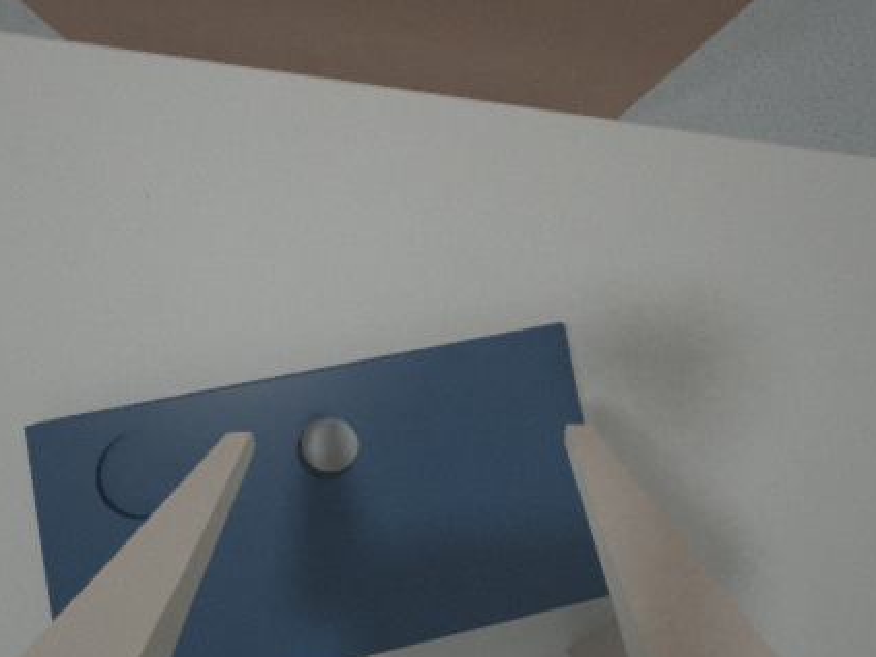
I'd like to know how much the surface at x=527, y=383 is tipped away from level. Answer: About 0 degrees.
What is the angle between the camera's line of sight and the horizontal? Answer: About 85 degrees.
